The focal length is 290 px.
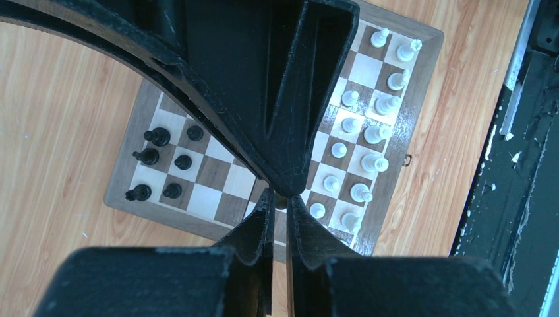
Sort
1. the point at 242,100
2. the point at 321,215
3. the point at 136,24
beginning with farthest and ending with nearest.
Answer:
the point at 321,215 → the point at 242,100 → the point at 136,24

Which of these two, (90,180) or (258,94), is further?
(90,180)

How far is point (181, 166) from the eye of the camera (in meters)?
0.288

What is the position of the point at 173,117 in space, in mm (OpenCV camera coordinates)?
(-114, -46, 294)

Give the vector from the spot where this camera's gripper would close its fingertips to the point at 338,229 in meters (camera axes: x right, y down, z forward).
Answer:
(0.059, 0.055, 0.154)

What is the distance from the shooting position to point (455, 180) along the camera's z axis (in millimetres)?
333

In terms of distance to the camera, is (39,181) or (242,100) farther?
(39,181)

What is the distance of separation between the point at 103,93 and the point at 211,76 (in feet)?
0.971

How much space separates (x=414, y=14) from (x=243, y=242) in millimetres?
354

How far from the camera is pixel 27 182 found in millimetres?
313

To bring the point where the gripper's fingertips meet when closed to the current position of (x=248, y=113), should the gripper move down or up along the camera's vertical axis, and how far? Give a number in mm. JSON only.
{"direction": "up", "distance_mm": 34}

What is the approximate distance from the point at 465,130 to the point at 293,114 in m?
0.303

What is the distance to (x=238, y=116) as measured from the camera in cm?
9.6

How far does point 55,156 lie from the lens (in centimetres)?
31.4

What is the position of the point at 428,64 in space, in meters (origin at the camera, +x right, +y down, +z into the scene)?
(0.154, -0.104, 0.304)

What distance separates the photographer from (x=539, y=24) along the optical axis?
0.330m

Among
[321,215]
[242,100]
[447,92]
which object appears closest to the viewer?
[242,100]

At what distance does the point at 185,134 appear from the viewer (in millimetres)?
294

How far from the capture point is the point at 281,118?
0.361ft

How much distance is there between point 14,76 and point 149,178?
19.3cm

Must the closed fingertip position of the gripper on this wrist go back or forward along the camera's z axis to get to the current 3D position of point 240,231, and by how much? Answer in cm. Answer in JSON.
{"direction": "back", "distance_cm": 5.9}

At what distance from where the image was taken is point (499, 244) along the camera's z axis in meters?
0.336

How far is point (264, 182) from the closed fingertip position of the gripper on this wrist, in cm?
15.0

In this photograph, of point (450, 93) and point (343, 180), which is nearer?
point (343, 180)

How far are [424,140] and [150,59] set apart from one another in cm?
32.4

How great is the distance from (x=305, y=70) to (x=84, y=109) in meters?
0.310

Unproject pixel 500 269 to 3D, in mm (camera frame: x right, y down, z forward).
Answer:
(256, 129, 336)
